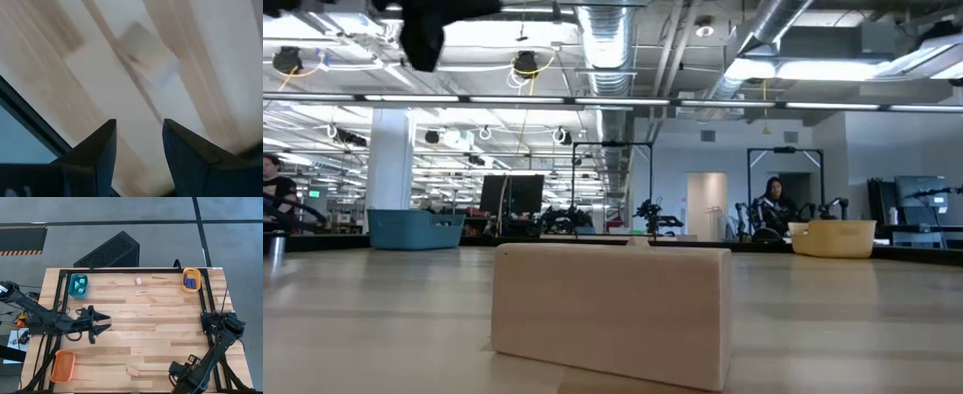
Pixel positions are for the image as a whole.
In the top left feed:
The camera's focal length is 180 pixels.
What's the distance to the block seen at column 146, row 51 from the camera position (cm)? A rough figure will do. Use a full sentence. Relative to the camera, the block seen at column 146, row 51 sits at a depth of 18 centimetres.
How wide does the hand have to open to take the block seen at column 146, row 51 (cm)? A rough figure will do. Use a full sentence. In reality, the block seen at column 146, row 51 is 4 centimetres wide.
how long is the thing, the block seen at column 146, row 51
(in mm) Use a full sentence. A ruler laid along the block seen at column 146, row 51 would read about 63 millimetres.
